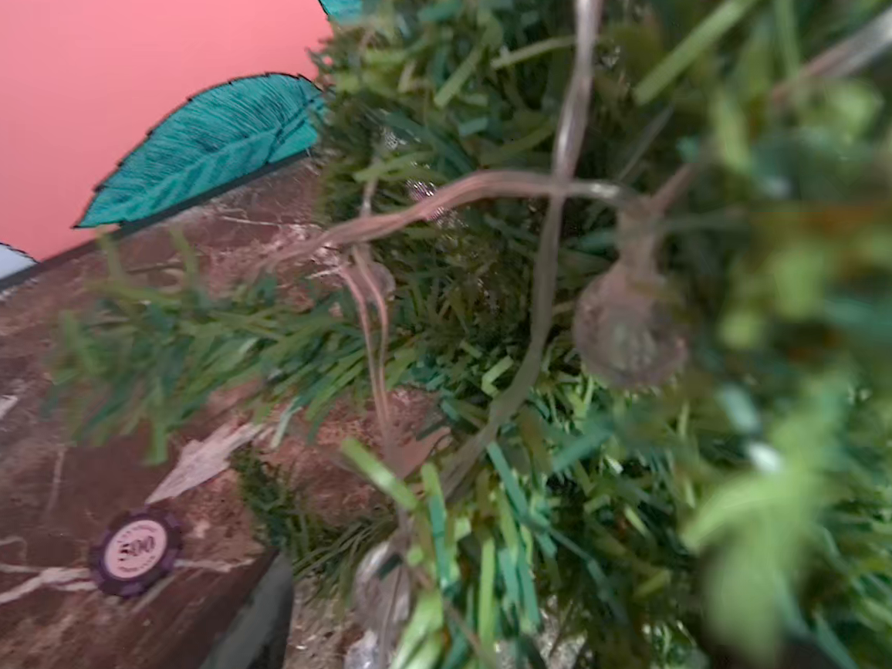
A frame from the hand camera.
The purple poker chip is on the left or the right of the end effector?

Left

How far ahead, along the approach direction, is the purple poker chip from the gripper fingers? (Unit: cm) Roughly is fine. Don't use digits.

Eleven centimetres

